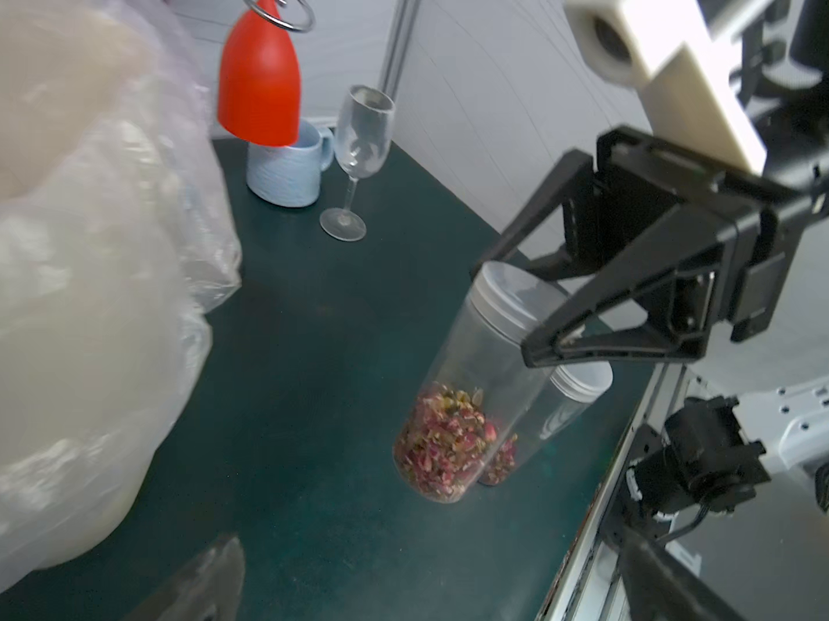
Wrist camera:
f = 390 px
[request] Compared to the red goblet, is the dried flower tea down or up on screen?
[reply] down
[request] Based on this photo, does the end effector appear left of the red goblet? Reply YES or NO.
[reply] NO
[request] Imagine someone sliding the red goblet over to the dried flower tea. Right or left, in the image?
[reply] right
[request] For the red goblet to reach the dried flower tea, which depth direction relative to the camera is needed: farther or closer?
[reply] closer
